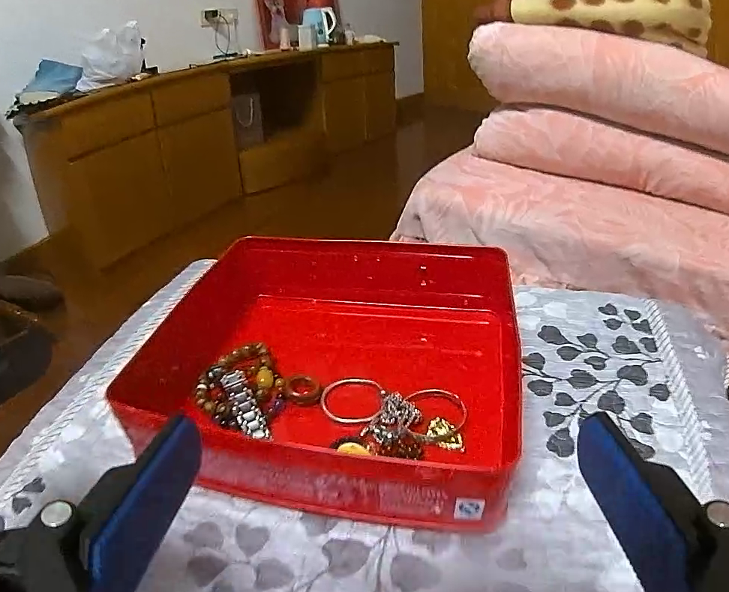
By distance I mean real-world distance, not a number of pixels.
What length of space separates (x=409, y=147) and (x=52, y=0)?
210.6cm

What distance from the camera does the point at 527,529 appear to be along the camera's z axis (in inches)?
9.10

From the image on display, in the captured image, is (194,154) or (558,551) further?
(194,154)

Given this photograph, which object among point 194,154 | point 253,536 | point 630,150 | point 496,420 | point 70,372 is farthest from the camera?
point 194,154

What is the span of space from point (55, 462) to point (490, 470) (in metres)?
0.309

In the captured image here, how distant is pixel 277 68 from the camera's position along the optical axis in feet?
6.988

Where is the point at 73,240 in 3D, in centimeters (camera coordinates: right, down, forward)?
(-109.1, -20.4, 146.8)

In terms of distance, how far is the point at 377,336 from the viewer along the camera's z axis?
0.395 m

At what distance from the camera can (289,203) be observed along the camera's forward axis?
1.945 metres

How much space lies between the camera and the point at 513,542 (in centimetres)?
22.6

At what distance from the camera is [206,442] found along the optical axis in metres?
0.234

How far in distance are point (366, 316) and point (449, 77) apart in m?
3.809

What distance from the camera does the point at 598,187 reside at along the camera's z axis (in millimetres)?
816

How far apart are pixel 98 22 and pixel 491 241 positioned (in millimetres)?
1873

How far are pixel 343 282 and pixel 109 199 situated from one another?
1361mm

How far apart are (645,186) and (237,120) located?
162.4 centimetres

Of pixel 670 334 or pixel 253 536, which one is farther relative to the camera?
pixel 670 334

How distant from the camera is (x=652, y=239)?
66.2 cm

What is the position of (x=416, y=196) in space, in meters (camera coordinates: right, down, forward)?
(0.098, -0.188, 0.855)

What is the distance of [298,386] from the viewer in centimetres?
34.5

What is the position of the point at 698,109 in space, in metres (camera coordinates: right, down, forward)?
(0.611, -0.346, 0.635)

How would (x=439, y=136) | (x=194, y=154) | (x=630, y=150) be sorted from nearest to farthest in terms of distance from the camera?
(x=630, y=150) < (x=194, y=154) < (x=439, y=136)

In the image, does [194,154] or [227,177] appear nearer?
[194,154]
